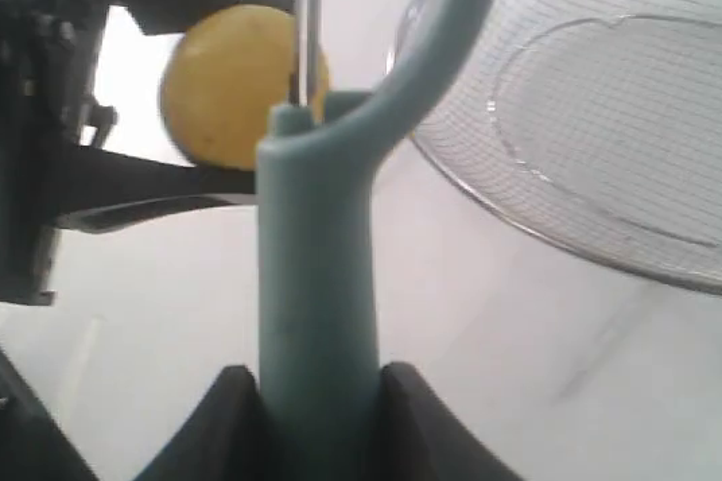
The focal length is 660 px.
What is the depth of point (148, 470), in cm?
8.6
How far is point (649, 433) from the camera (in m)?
0.325
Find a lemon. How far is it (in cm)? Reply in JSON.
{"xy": [231, 66], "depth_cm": 22.1}
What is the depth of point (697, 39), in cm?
39.1
